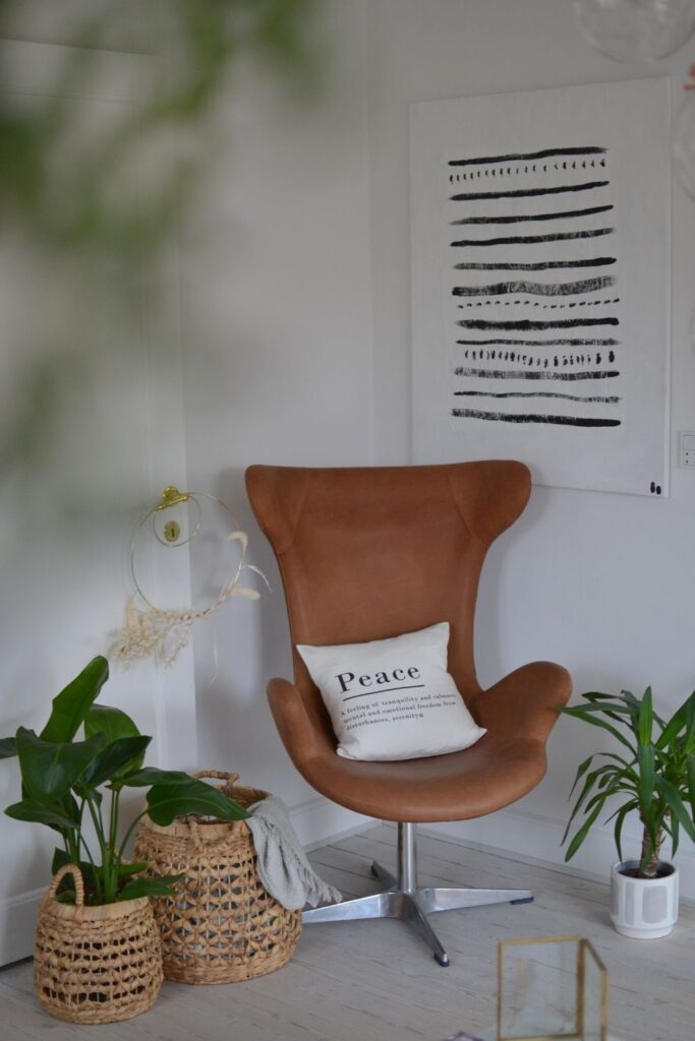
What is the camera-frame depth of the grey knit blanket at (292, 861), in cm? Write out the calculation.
Opposite edges: (249, 806), (316, 908)
Physical span across the line of sight ≈ 26.8 cm
Apparent span = √((316 - 249)² + (908 - 806)²) = 122 px
Focal length ≈ 1250 px
Depth = focal length · physical span / apparent span = 1250 · 26.8 / 122 = 274.6 cm
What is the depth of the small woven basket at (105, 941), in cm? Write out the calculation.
Opposite edges: (75, 865), (75, 1024)
Physical span across the line of sight ≈ 32.3 cm
Apparent span = 1024 - 865 = 159 px
Depth = focal length · physical span / apparent span = 1250 · 32.3 / 159 = 253.9 cm
